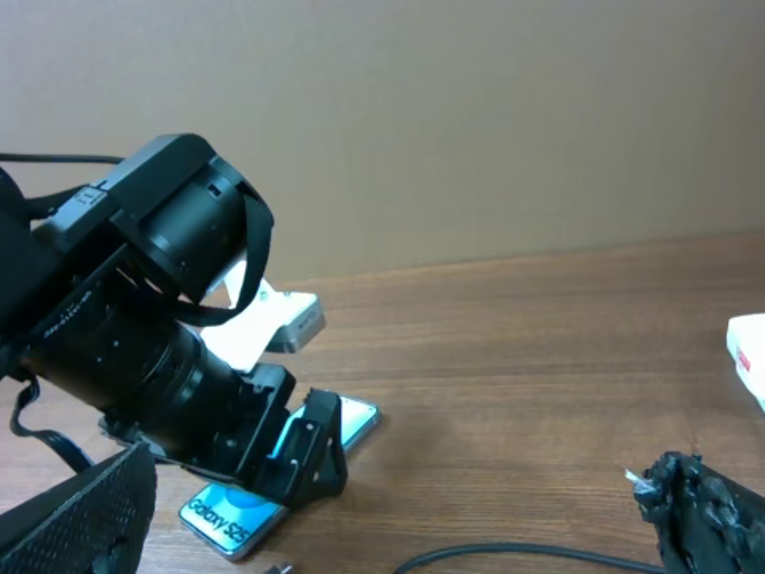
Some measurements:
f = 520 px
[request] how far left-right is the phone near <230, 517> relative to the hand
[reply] That's 111 millimetres to the left.
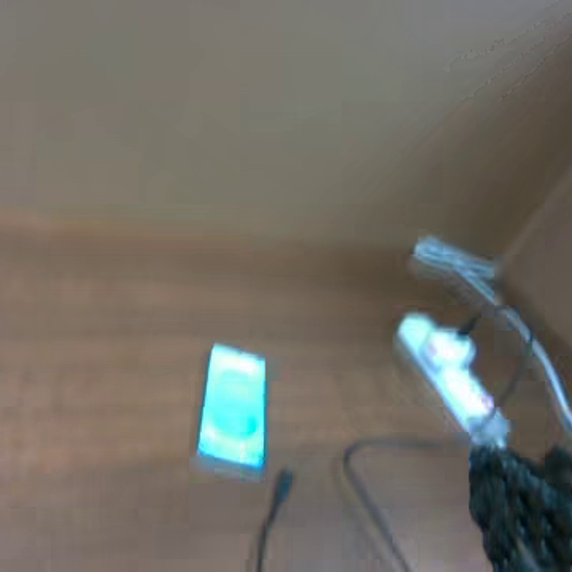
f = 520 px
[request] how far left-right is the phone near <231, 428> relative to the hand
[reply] That's 10 millimetres to the left.
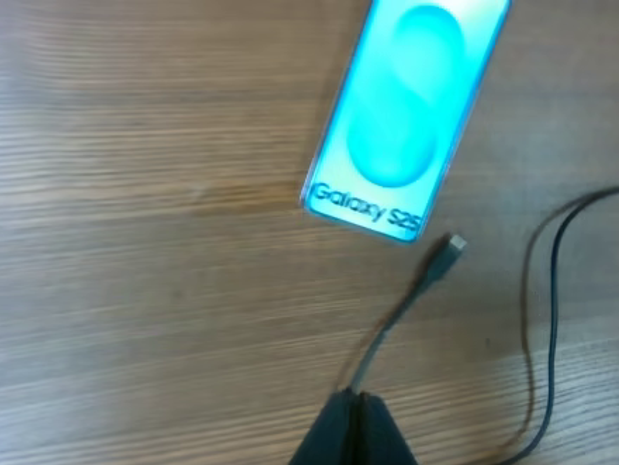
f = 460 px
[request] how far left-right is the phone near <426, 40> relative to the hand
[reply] That's 34 millimetres to the right.
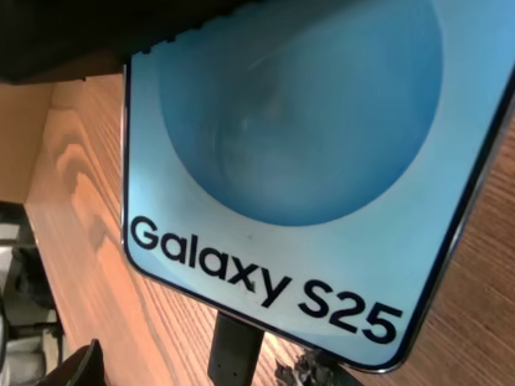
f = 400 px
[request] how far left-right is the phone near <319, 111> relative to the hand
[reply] That's 20 millimetres to the right.
